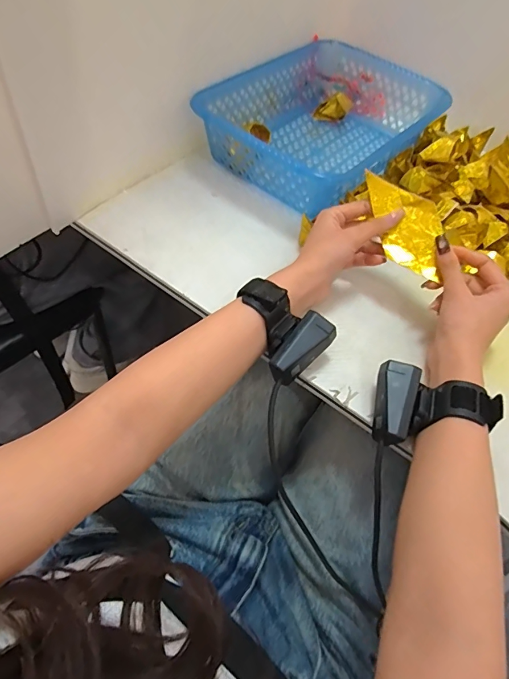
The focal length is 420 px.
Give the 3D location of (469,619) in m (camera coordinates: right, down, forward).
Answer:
(0.117, 0.152, 0.230)

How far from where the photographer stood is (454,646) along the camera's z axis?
224mm

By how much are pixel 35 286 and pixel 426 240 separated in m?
0.62

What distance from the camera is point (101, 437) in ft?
0.93

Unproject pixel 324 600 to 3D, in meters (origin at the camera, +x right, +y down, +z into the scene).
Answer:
(0.069, 0.257, 0.416)

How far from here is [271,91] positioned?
2.067ft

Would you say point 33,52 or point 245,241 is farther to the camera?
point 245,241

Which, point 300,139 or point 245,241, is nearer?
point 245,241

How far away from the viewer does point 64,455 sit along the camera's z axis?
26.0cm

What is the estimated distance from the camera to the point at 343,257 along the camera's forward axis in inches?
16.61

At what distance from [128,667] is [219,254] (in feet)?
1.25

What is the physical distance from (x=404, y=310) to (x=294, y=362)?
0.17 meters

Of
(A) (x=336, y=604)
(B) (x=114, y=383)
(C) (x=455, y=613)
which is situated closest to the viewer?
(C) (x=455, y=613)

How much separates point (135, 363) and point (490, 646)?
0.28 m

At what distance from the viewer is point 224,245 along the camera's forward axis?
50.1cm

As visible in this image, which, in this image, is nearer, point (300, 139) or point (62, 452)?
point (62, 452)

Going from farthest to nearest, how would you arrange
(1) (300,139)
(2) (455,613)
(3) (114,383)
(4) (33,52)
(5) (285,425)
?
1. (1) (300,139)
2. (5) (285,425)
3. (4) (33,52)
4. (3) (114,383)
5. (2) (455,613)

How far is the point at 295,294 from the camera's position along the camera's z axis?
40.7cm

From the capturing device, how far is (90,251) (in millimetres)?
776

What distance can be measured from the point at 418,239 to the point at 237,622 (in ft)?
1.29

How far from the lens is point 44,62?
0.38 meters

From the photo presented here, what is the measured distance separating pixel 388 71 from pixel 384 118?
6.6cm

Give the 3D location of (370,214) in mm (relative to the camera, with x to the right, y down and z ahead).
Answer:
(123, -132, 448)
